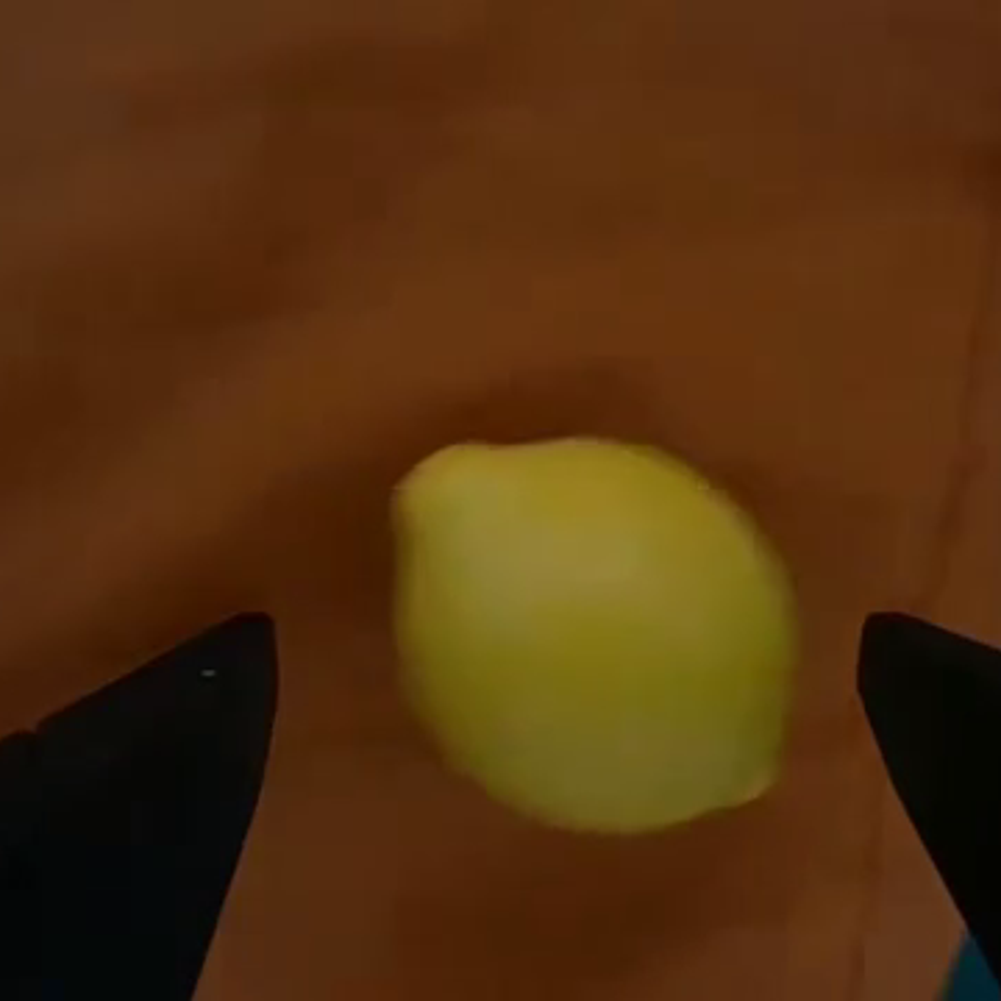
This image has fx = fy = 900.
the yellow lemon @ [590, 627] aperture needed - 1.9in
real distance the yellow lemon @ [590, 627] to the orange cloth @ [15, 332] - 2.9in
the yellow lemon @ [590, 627] camera distance - 3.8in
depth of the orange cloth @ [15, 332] - 4.0in
